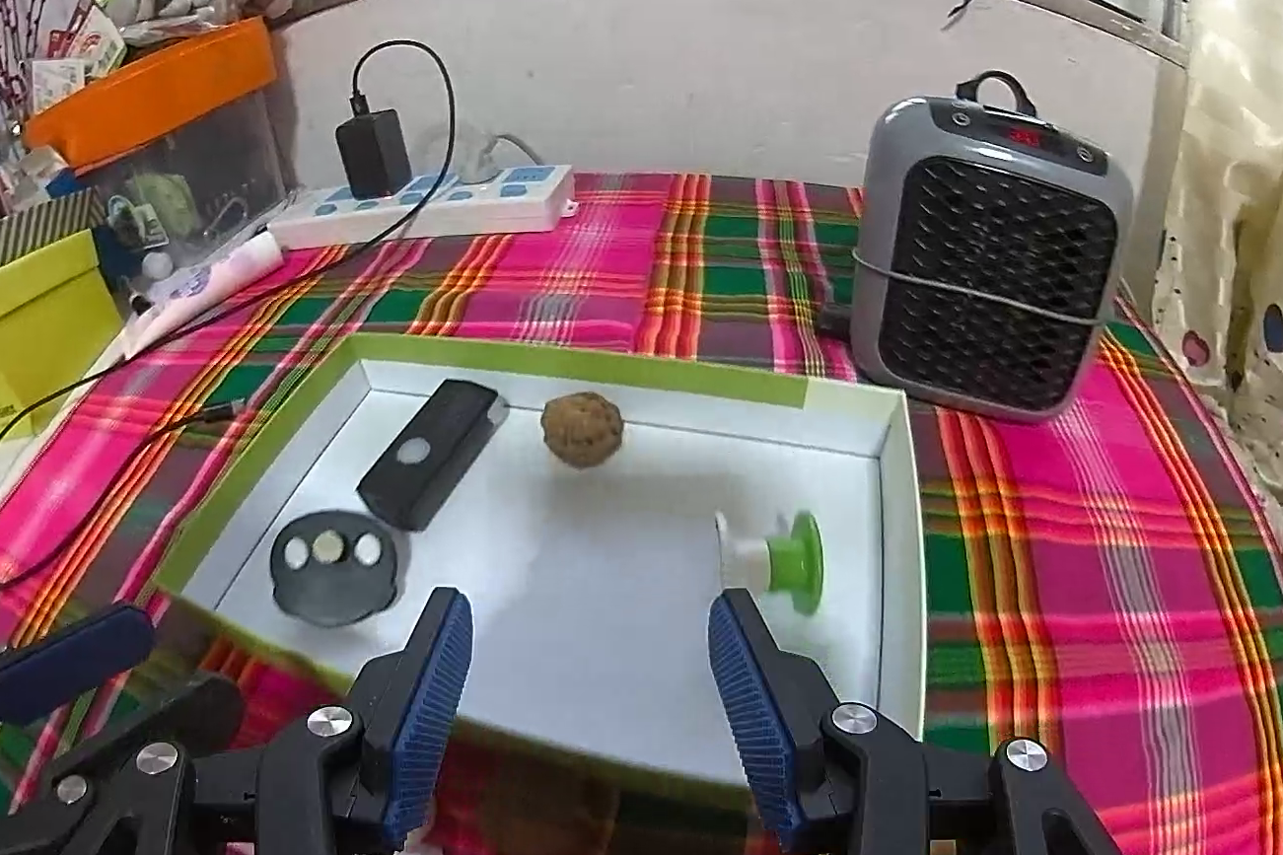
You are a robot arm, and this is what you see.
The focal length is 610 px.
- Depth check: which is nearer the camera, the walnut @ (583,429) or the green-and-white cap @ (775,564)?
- the green-and-white cap
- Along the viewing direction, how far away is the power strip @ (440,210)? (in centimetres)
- 40.0cm
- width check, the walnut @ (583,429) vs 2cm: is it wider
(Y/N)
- Y
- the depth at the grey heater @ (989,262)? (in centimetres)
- 18.4cm
